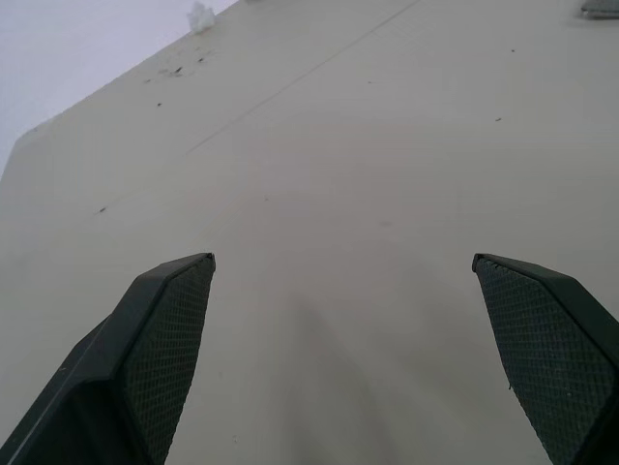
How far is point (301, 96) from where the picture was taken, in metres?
0.290 metres.

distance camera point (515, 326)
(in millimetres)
83 millimetres.

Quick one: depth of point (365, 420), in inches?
4.2 inches.

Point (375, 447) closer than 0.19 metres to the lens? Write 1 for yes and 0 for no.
1

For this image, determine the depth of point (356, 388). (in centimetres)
11.4 centimetres.

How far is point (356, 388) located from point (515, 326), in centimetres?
5.1 centimetres.

